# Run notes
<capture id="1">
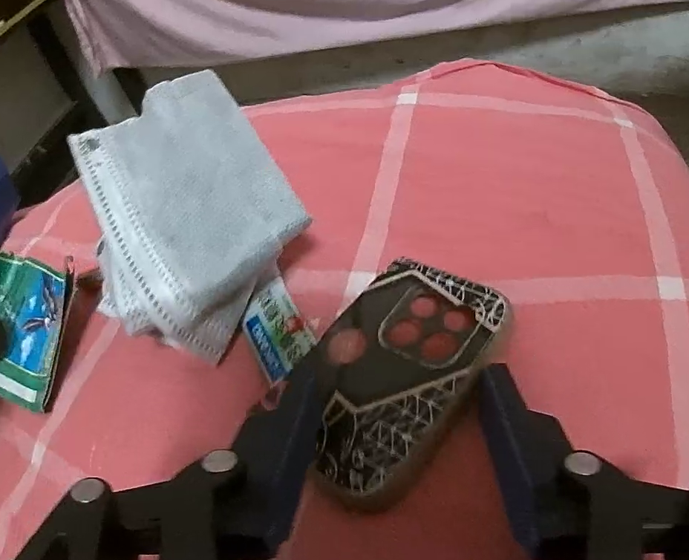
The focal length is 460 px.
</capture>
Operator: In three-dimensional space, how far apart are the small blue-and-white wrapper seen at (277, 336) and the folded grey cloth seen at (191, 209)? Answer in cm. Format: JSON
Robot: {"value_cm": 4.9}
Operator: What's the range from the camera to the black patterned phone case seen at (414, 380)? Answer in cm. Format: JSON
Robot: {"value_cm": 11.6}
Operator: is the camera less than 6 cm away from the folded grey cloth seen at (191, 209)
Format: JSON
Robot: {"value": false}
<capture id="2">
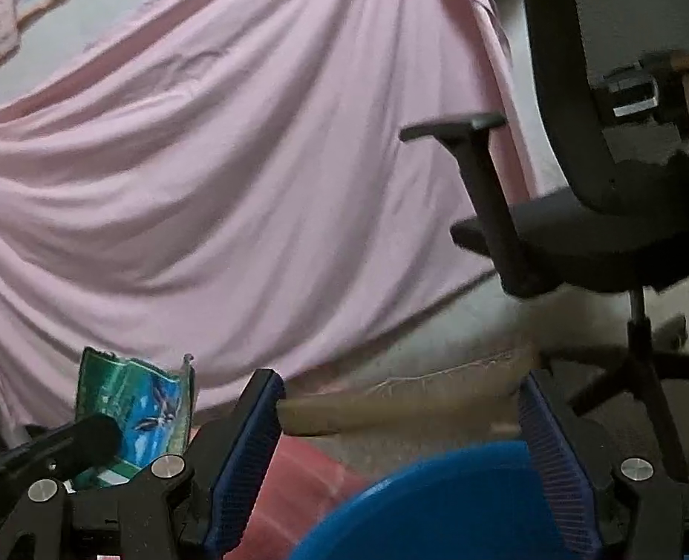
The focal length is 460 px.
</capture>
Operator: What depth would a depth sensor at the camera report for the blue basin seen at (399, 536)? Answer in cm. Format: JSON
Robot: {"value_cm": 31.5}
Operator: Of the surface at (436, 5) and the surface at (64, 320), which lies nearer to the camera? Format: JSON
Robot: {"value": "surface at (436, 5)"}
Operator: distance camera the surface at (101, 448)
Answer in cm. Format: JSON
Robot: {"value_cm": 15.0}
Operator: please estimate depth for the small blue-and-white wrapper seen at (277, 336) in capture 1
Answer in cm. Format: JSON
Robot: {"value_cm": 14.8}
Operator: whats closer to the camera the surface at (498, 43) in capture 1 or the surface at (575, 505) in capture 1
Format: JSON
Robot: {"value": "surface at (575, 505) in capture 1"}
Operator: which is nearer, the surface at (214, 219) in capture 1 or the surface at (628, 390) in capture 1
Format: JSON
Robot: {"value": "surface at (628, 390) in capture 1"}
